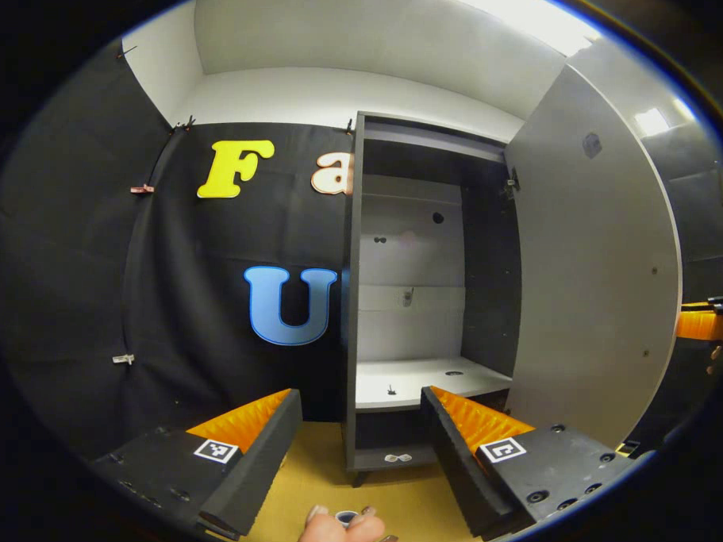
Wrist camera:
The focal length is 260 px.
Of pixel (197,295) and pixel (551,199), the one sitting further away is pixel (197,295).
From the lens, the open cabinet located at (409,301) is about seventy-two centimetres away.
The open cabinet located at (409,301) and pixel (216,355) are seventy-two centimetres apart.
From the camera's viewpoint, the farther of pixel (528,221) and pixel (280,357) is pixel (280,357).
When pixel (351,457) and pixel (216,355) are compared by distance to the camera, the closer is pixel (351,457).
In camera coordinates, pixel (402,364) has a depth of sixty-six centimetres.
